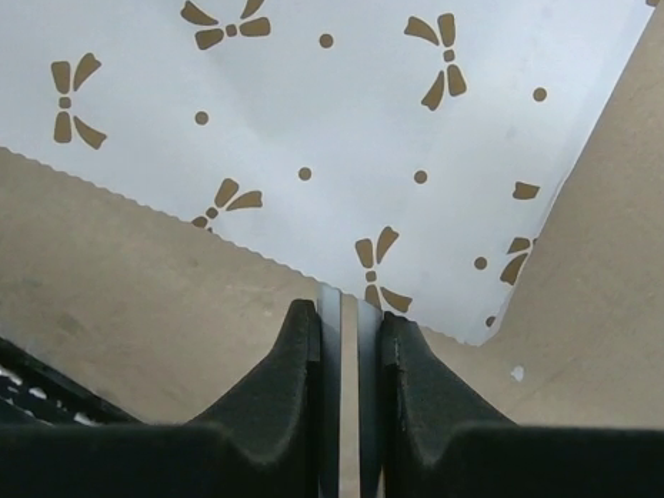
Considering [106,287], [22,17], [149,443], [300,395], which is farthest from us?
[106,287]

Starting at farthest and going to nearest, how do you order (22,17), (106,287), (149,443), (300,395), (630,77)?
(106,287) > (630,77) > (22,17) > (300,395) > (149,443)

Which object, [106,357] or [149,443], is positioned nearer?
[149,443]

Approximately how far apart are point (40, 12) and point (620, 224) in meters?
0.185

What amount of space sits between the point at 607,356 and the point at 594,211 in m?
0.055

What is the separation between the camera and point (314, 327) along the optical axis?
0.123 meters

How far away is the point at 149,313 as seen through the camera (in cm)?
22.2

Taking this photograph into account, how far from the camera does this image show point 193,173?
0.132m

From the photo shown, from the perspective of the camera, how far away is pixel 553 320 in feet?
0.719

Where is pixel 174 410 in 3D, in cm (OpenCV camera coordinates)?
(-5.8, 6.0, 23.0)

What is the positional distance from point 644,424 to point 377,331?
16.2cm

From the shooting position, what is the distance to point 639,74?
199 mm

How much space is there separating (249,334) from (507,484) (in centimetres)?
19.5

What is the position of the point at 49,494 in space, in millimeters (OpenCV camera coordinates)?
(-15, 13, 33)

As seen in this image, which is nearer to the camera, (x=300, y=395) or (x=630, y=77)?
(x=300, y=395)

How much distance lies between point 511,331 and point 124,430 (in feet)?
0.660

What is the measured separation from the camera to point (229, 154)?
132 mm

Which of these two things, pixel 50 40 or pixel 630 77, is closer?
pixel 50 40

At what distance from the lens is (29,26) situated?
0.128 m

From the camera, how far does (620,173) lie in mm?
206

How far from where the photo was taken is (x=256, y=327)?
8.74 inches

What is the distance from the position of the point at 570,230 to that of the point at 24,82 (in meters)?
0.170

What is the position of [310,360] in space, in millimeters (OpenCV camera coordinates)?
(-3, 19, 105)
